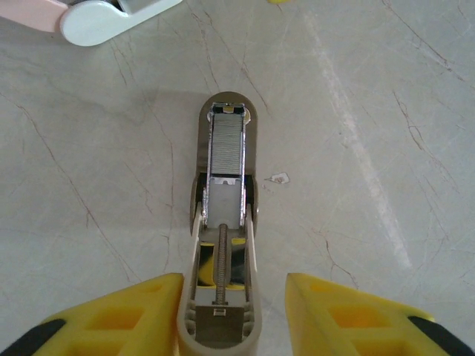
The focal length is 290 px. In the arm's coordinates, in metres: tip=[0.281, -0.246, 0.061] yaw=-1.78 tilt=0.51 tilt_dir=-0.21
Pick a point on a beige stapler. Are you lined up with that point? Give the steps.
Beige stapler: pixel (224, 223)
Where the gripper would land: (235, 289)
Error right in the picture ~ -0.004 m
Error up in the picture ~ 0.019 m
Picture right, in the arm's axes = (cos(yaw), sin(yaw)) = (cos(-1.78), sin(-1.78)) = (-0.208, -0.978)
Picture up, in the arm's axes = (-sin(yaw), cos(yaw)) = (0.978, -0.208)
Move = error right * picture right + error up * picture up = -0.004 * (-0.208, -0.978) + 0.019 * (0.978, -0.208) = (0.019, 0.000) m
Target = tip + move = (0.281, -0.246) + (0.019, 0.000) = (0.300, -0.246) m
Length of the move = sqrt(0.019**2 + 0.000**2) = 0.019 m
Lined up (within 0.02 m)? 0.019 < 0.02, so yes
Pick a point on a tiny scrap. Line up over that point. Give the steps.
Tiny scrap: pixel (280, 179)
Where the gripper would land: (235, 289)
Error right in the picture ~ 0.023 m
Error up in the picture ~ 0.038 m
Picture right, in the arm's axes = (cos(yaw), sin(yaw)) = (cos(-1.78), sin(-1.78)) = (-0.208, -0.978)
Picture up, in the arm's axes = (-sin(yaw), cos(yaw)) = (0.978, -0.208)
Move = error right * picture right + error up * picture up = 0.023 * (-0.208, -0.978) + 0.038 * (0.978, -0.208) = (0.032, -0.030) m
Target = tip + move = (0.281, -0.246) + (0.032, -0.030) = (0.313, -0.276) m
Length of the move = sqrt(0.032**2 + (-0.030)**2) = 0.044 m
Already lined up (within 0.02 m)? 0.044 >= 0.02, so no
